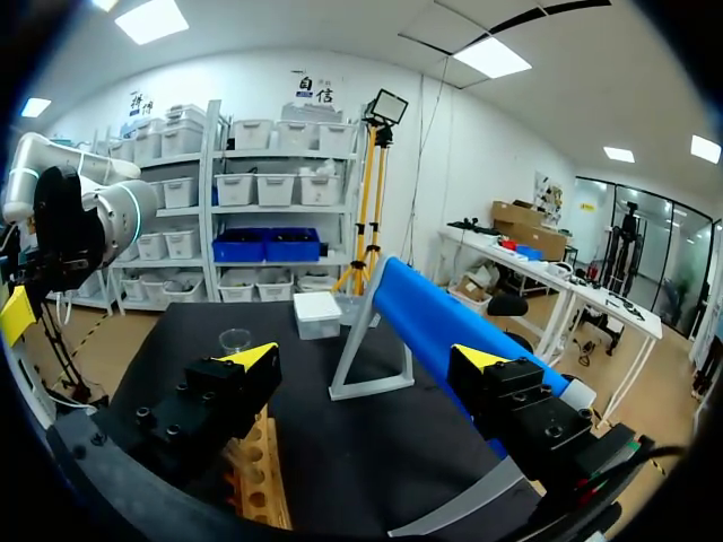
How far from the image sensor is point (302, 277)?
2.178 m

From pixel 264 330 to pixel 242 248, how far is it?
1.263 meters

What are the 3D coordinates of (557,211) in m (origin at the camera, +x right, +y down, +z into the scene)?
(3.825, -1.047, 3.548)

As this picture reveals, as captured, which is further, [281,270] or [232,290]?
[281,270]

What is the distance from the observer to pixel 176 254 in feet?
4.925

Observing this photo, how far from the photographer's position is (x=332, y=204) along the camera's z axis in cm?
175.7

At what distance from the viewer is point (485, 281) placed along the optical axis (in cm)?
253.6

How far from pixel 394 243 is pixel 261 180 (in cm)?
160.1

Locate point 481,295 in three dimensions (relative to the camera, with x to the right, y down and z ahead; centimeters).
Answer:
(112.9, 30.5, 212.6)

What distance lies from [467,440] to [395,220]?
2394 millimetres

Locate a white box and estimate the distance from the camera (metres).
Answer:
(318, 315), 0.537 metres

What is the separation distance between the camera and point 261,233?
2.007m

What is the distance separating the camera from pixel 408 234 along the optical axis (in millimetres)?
2655

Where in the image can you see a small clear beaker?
[235, 337]

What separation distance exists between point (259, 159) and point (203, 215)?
710 mm

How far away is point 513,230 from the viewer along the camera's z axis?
2.722m

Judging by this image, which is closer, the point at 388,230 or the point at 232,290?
the point at 232,290

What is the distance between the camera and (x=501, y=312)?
4.163ft

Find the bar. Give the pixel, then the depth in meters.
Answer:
[435, 322], 0.208 meters

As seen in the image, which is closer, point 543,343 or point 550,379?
point 550,379
